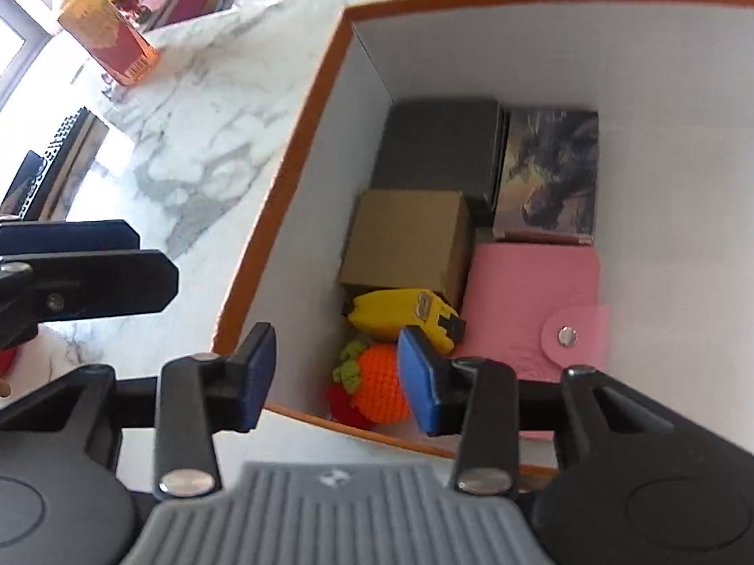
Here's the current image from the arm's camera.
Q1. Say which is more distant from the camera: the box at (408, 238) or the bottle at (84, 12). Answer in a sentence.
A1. Of the pair the box at (408, 238) and the bottle at (84, 12), the one farther out is the bottle.

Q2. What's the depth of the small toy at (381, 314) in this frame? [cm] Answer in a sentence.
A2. Seen from the camera, the small toy at (381, 314) lies at a depth of 24.1 cm.

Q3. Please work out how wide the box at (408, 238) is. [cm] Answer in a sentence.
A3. For the box at (408, 238), the width is 6.5 cm.

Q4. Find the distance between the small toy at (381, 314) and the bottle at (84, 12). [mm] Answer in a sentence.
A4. The direct distance between the small toy at (381, 314) and the bottle at (84, 12) works out to 502 mm.

